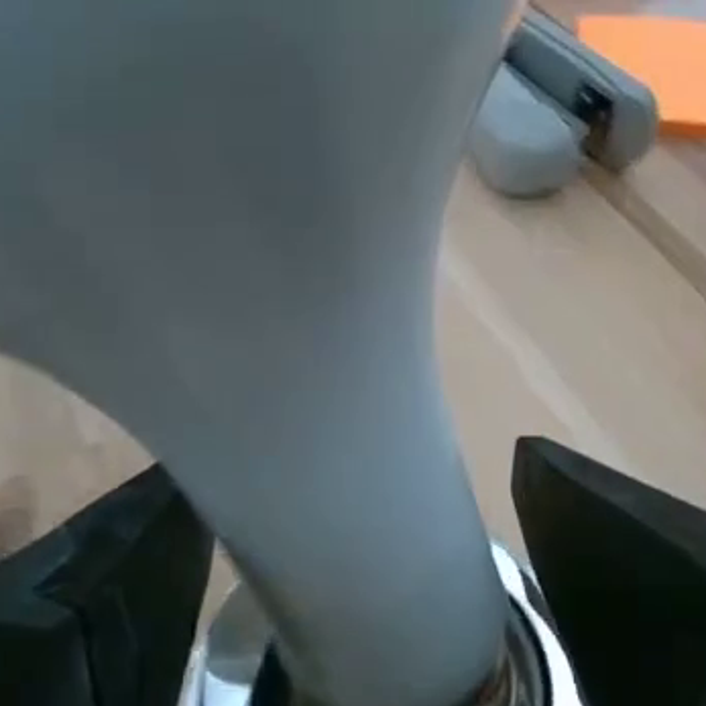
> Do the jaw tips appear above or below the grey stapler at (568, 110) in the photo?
Below.
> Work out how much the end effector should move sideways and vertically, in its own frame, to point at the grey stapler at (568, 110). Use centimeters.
Right: 8.5cm, up: 5.8cm.
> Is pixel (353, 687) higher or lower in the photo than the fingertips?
Lower.
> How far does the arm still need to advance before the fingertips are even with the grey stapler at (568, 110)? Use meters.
0.170m.
